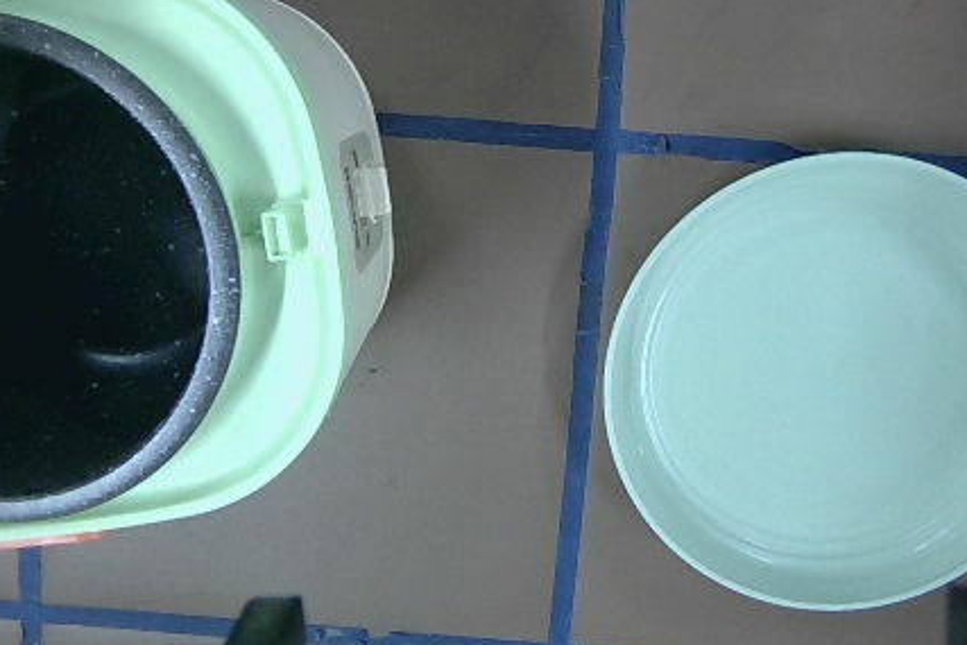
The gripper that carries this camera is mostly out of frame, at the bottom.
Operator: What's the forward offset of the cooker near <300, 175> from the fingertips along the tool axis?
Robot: 14.1 cm.
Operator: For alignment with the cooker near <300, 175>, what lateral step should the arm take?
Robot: 8.1 cm to the left.
